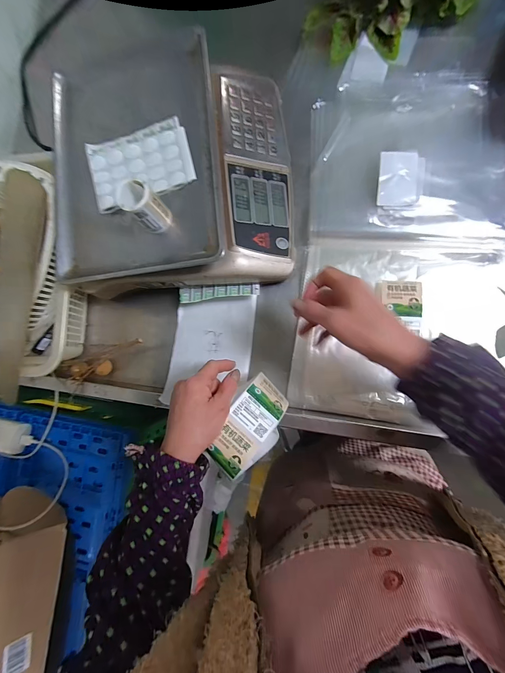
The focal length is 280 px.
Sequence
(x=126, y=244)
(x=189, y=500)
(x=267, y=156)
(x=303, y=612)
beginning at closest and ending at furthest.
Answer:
1. (x=303, y=612)
2. (x=189, y=500)
3. (x=126, y=244)
4. (x=267, y=156)

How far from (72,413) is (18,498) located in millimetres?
134

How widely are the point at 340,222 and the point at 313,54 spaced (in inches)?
12.05

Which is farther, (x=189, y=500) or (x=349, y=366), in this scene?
(x=349, y=366)

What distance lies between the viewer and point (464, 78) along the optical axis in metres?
0.439

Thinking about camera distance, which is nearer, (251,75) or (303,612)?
(303,612)

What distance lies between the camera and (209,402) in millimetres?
319

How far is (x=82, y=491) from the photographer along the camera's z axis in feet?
1.465

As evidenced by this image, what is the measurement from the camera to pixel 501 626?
0.167m

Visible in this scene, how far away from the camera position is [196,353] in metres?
0.468

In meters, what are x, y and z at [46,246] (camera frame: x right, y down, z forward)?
(-0.316, -0.138, 0.431)

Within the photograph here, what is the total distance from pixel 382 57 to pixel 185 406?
62.9 centimetres

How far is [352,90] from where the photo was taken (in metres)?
0.468

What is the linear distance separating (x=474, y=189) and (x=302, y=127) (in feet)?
0.946

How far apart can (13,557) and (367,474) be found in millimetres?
526

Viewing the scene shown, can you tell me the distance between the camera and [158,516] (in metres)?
0.271

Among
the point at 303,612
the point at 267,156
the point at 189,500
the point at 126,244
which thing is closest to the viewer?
the point at 303,612

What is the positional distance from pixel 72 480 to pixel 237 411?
31.8cm

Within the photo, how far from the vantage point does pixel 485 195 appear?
0.416 m

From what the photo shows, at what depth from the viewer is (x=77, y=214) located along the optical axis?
0.405 metres

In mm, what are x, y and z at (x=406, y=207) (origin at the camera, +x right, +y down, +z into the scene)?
(233, -196, 426)

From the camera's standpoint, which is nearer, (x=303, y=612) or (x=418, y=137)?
(x=303, y=612)

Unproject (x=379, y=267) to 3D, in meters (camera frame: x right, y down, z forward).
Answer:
(0.197, -0.107, 0.434)
